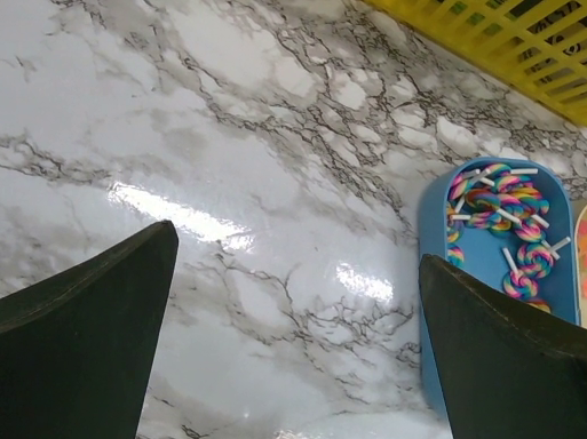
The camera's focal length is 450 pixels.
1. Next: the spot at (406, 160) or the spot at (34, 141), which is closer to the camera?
the spot at (34, 141)
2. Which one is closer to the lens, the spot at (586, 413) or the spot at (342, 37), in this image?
the spot at (586, 413)
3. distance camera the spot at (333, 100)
332mm
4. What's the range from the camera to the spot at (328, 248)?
318mm
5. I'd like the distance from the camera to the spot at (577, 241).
306mm
